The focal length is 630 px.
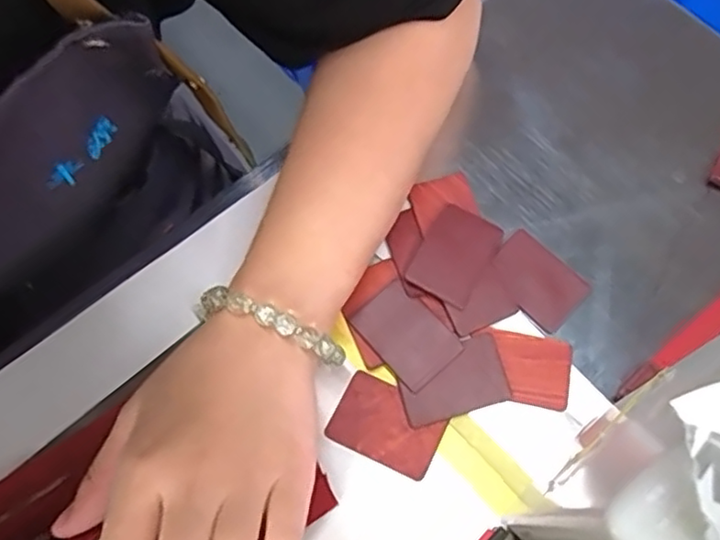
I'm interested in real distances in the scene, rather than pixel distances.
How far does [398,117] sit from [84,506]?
217mm

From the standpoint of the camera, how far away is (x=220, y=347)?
0.28 m

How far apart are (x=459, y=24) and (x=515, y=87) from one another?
0.06 metres

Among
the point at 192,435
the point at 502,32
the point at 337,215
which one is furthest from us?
the point at 502,32

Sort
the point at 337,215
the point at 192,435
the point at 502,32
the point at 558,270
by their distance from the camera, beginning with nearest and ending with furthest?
the point at 192,435, the point at 337,215, the point at 558,270, the point at 502,32

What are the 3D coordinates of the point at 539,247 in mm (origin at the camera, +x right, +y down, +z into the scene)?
(99, -12, 334)

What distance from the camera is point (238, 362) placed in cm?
27.7

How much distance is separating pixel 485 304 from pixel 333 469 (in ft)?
0.36

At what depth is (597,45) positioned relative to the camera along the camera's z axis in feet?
1.26

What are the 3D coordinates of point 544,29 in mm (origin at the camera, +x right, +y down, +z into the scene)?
(119, -155, 390)

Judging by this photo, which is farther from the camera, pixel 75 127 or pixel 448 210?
pixel 448 210

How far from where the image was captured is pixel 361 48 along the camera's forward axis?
311 mm

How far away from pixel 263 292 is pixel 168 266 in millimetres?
108

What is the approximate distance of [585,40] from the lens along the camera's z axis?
0.39 m

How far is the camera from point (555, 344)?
1.021 ft

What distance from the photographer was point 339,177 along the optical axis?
302 millimetres

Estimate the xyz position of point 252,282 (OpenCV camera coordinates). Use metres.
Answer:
(-0.046, 0.006, 0.293)

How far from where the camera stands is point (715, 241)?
0.33 m

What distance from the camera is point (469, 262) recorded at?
0.33 m

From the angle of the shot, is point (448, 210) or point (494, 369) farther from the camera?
point (448, 210)

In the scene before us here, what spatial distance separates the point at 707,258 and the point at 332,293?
204 millimetres

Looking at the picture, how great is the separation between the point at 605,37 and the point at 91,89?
302mm

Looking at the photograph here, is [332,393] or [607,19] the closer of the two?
[332,393]
